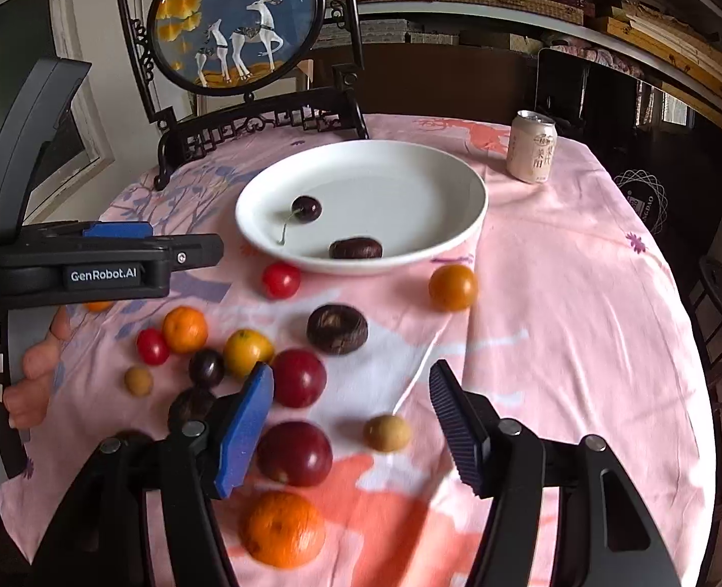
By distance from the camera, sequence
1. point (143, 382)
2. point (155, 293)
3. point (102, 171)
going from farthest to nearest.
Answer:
point (102, 171) → point (143, 382) → point (155, 293)

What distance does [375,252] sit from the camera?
24.0 cm

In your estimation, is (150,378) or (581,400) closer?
(581,400)

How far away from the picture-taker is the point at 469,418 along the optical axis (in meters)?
0.082

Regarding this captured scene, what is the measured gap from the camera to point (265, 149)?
0.495 metres

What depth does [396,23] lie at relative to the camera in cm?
84.1

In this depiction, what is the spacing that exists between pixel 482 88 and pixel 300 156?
0.889 m

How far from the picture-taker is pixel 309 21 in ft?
1.172

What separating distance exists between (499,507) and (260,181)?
1.208ft

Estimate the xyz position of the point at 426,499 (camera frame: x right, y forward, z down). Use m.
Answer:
(0.036, 0.141, 0.112)

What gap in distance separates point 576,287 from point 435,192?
184mm

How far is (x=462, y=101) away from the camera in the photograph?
924 mm

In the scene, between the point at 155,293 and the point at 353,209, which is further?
the point at 353,209

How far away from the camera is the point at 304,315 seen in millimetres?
238

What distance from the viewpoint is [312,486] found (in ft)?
0.458

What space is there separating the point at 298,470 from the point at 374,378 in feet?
0.268

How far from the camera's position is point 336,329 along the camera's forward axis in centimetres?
20.4

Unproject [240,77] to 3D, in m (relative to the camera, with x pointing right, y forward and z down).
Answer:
(-0.203, 0.408, -0.365)

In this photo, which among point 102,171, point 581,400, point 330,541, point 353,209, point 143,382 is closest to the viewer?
point 330,541

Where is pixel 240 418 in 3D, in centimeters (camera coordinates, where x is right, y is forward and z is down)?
(-3.6, 8.5, 3.8)

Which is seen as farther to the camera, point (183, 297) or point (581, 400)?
point (183, 297)

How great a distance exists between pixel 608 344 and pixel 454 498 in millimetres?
166

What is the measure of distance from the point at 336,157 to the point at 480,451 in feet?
1.287
